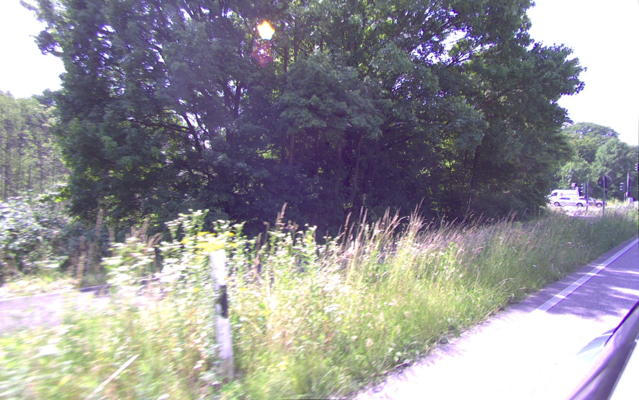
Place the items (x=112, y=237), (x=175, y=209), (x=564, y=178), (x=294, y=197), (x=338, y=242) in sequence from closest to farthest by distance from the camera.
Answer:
(x=112, y=237)
(x=175, y=209)
(x=294, y=197)
(x=338, y=242)
(x=564, y=178)

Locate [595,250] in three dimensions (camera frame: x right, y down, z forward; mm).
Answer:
(7240, 1353, 8523)

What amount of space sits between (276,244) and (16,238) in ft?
20.8

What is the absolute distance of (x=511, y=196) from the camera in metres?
22.0

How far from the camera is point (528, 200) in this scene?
24.3m

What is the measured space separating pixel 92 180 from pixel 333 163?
8353 millimetres

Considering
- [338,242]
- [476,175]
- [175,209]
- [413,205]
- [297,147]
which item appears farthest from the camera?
[476,175]

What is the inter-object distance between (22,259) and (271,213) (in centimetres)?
598

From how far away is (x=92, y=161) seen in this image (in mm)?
9590

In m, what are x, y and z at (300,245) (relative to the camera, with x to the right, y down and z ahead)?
(-0.50, 1.59, 11.10)

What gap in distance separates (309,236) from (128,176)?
18.7 ft

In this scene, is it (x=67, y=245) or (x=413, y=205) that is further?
(x=413, y=205)

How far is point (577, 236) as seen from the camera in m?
9.19

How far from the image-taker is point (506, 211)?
72.2 ft

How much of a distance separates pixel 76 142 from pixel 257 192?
16.1 ft

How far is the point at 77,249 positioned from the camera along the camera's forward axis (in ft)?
24.5

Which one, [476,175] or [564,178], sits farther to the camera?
[564,178]

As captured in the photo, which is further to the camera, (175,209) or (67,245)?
(175,209)

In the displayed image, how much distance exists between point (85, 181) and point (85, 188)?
90 cm

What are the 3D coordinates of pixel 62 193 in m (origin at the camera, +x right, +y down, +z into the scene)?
(-7.29, -0.08, 9.53)

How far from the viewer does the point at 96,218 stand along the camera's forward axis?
30.5 ft

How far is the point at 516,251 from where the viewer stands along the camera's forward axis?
645cm

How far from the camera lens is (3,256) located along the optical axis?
650cm
